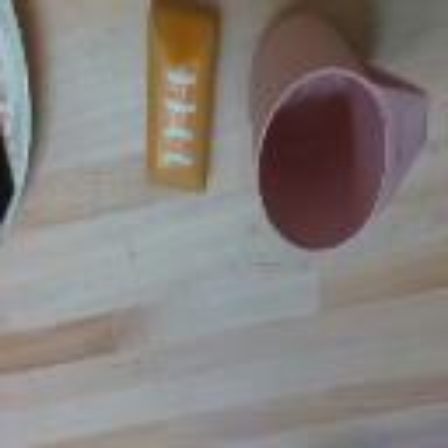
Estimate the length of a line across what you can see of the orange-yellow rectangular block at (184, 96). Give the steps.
Physical size ≈ 4.3 cm
Endpoints: (148, 96), (211, 96)
Size in the image = 211 - 148 = 63 px
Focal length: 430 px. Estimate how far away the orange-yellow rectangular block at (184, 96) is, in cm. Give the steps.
Depth = focal length * physical size / size in the image = 430 * 4.3 / 63 = 29.3 cm
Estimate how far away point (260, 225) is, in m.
0.359
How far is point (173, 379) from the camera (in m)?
0.410
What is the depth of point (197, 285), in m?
0.375
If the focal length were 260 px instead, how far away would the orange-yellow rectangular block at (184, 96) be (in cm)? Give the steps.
Depth = focal length * physical size / size in the image = 260 * 4.3 / 63 = 17.7 cm
